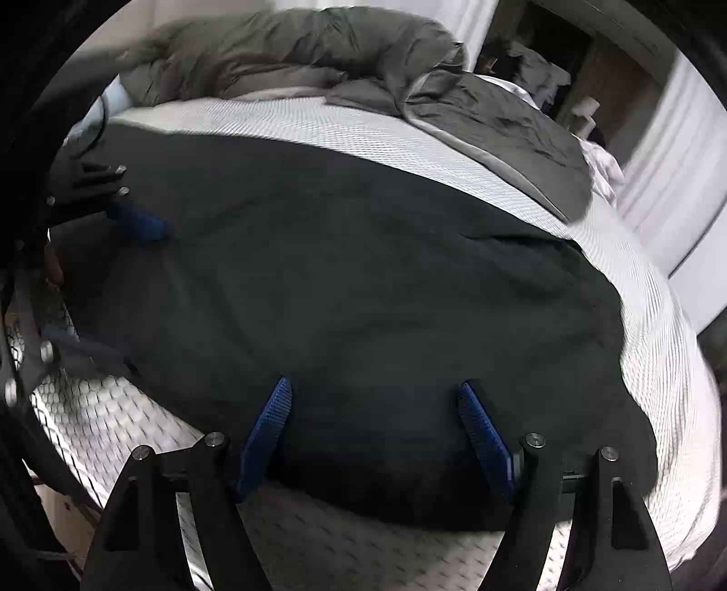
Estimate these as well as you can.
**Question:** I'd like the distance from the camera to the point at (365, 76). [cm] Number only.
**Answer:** 49.1

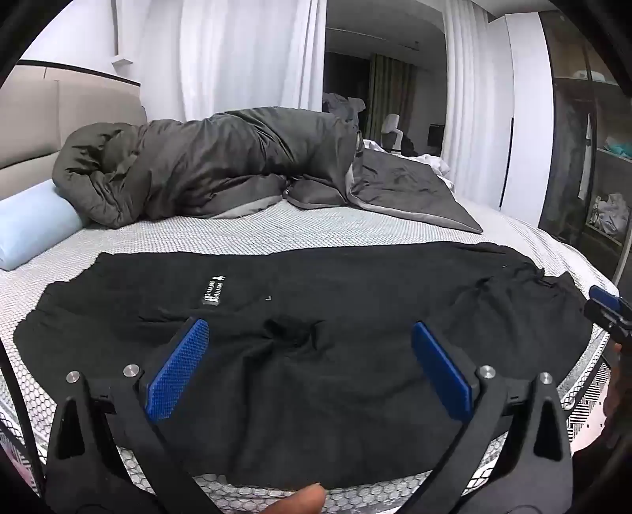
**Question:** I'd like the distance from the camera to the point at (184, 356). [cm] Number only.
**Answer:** 8.1

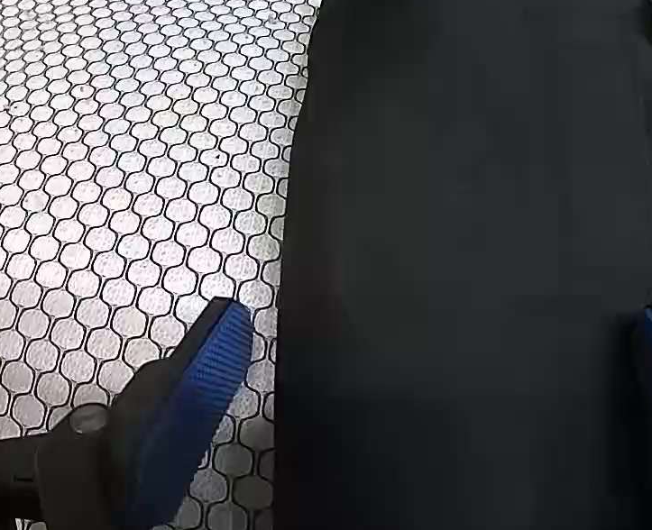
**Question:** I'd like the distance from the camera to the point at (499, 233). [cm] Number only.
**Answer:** 13.2

